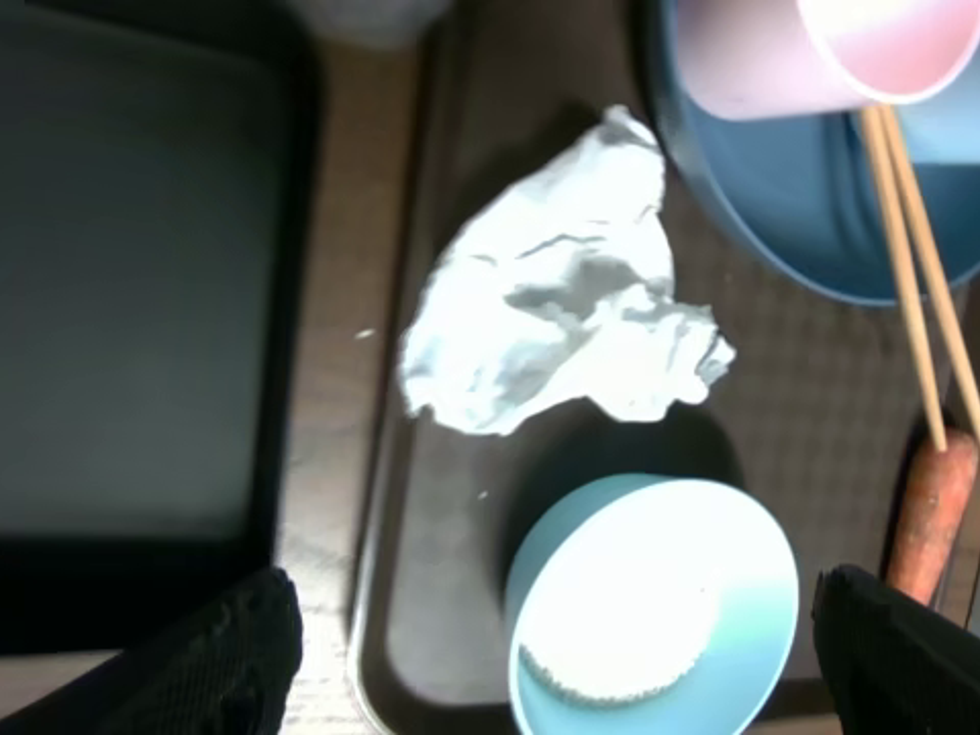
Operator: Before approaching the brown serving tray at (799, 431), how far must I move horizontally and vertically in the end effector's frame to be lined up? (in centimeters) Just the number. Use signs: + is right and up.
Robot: (12, -9)
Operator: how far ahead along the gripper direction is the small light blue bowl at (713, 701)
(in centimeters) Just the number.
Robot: 11
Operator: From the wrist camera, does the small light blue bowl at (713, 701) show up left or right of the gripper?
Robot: right
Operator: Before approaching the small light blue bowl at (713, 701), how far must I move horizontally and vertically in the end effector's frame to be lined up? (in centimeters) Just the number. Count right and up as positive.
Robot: (7, -17)
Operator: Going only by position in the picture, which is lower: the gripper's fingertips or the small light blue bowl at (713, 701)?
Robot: the small light blue bowl at (713, 701)
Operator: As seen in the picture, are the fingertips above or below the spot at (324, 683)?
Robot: above
